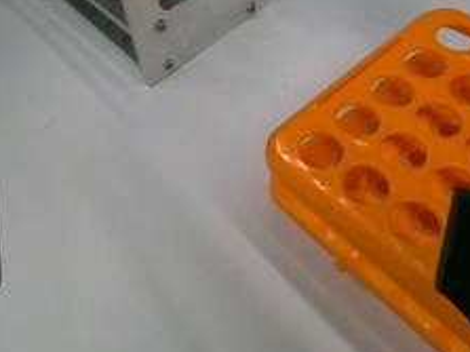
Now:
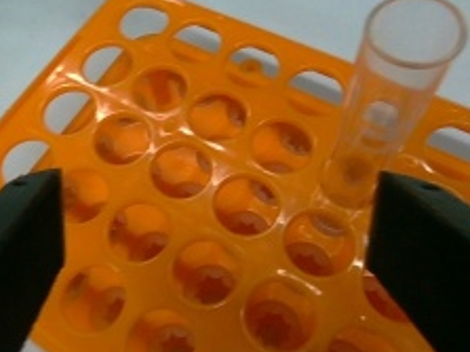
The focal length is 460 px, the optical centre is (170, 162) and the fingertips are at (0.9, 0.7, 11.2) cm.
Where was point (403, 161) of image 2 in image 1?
out of view
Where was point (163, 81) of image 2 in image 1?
out of view
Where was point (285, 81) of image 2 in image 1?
out of view
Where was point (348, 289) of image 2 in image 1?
out of view
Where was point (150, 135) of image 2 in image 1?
[463, 121]
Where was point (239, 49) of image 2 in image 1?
out of view
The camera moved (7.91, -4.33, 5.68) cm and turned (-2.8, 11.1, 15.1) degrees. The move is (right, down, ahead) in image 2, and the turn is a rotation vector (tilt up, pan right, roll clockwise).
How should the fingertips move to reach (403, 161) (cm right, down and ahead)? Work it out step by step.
Match in image 1: out of view, so can't triangulate
Estimated depth ≈ 13.2 cm
Right of the camera = (x − centre x) × depth ÷ focal length = (403 − 170) × 13.2 ÷ 460 = 6.7 cm
Down from the camera = (y − centre y) × depth ÷ focal length = (161 − 162) × 13.2 ÷ 460 = 0.0 cm
From the fingertips = (right, down, depth) − fingertips = (6.7, 0.0, 13.2) − (0.9, 0.7, 11.2) = (5.8, -0.7, 2.0) cm
Between the fingers? no
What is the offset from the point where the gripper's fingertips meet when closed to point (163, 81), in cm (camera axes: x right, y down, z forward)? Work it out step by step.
Match in image 1: out of view, so can't triangulate
Estimated depth ≈ 15.8 cm
Right of the camera = (x − centre x) × depth ÷ focal length = (163 − 170) × 15.8 ÷ 460 = -0.2 cm
Down from the camera = (y − centre y) × depth ÷ focal length = (81 − 162) × 15.8 ÷ 460 = -2.8 cm
From the fingertips = (right, down, depth) − fingertips = (-0.2, -2.8, 15.8) − (0.9, 0.7, 11.2) = (-1.1, -3.5, 4.6) cm
Between the fingers? no
